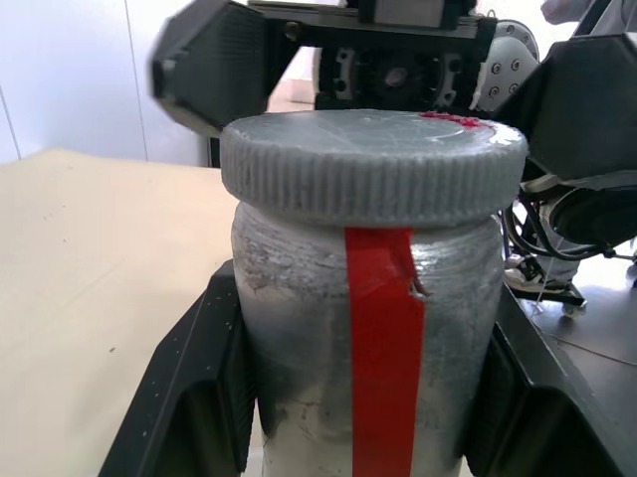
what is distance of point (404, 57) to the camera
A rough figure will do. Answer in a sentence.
It's roughly 0.12 m from the lens.

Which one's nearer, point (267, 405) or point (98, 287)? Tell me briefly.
Going with point (267, 405).

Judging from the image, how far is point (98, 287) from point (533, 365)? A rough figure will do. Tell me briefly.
Approximately 0.38 m.

